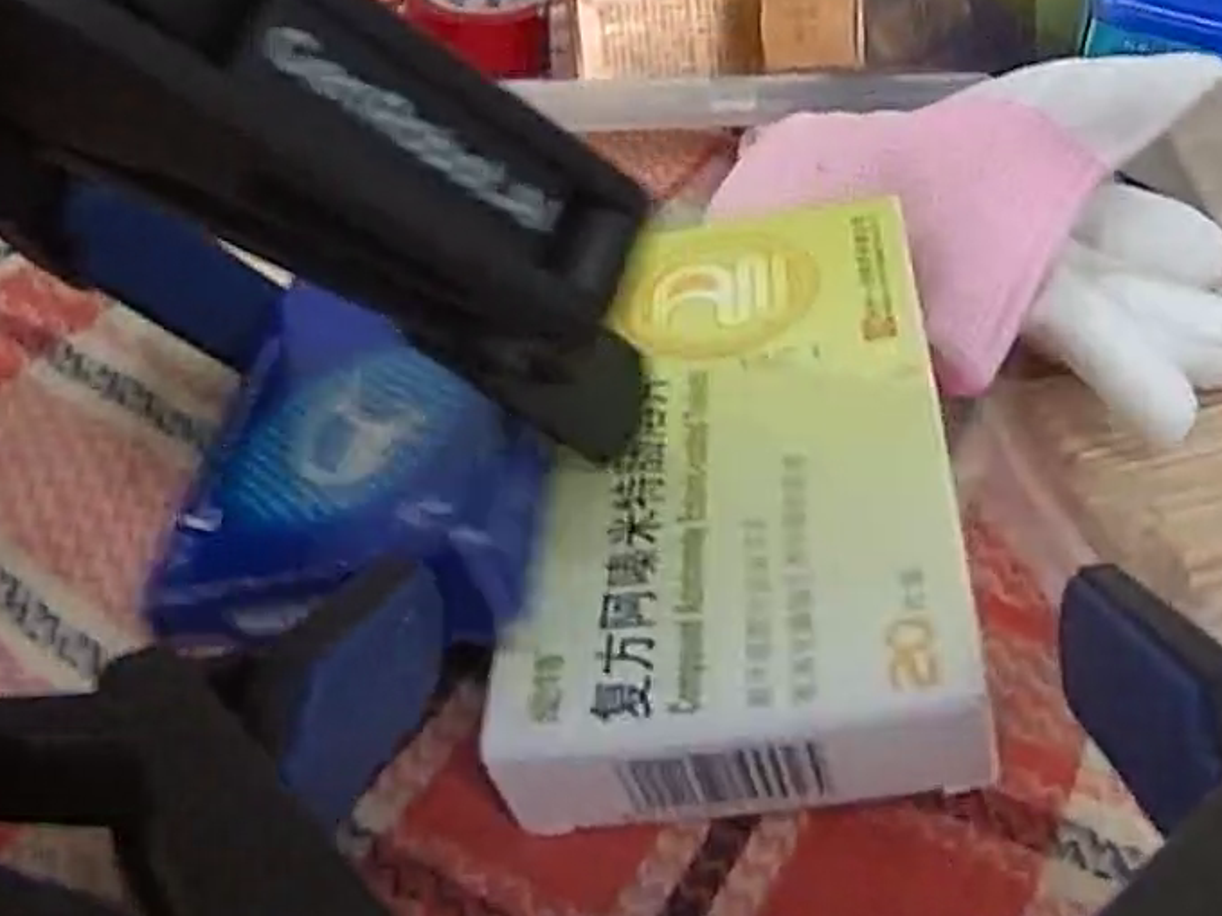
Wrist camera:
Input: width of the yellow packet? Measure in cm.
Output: 5.9
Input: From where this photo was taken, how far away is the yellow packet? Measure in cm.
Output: 18.2
